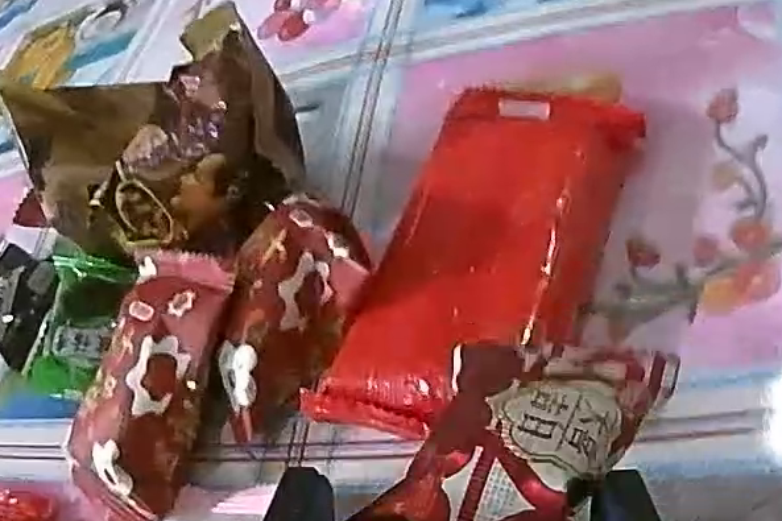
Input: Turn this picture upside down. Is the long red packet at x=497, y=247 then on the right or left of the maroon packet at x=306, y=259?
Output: left
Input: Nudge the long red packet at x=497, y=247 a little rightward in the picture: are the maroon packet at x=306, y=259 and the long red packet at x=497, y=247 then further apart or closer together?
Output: further apart
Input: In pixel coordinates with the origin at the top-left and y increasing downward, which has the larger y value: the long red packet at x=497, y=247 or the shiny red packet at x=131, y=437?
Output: the shiny red packet
